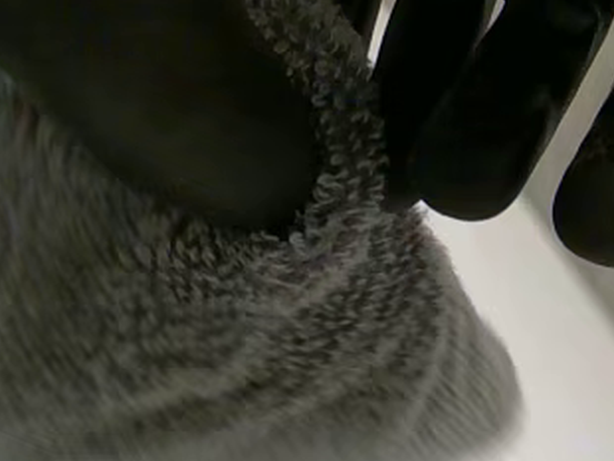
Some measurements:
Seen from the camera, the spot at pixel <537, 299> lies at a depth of 52 centimetres.
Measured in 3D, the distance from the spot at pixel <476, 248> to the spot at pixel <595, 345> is 12 centimetres.
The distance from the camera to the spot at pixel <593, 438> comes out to 45 centimetres.
